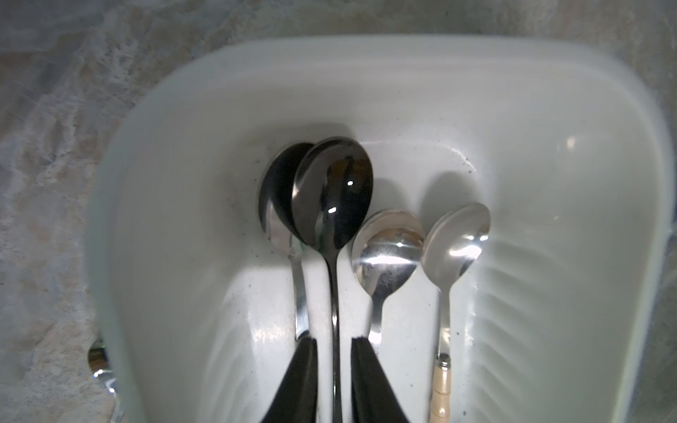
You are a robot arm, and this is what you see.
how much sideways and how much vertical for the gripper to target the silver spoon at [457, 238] 5.8 cm to the right, 2.8 cm up
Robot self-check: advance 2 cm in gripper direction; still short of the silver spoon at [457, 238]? yes
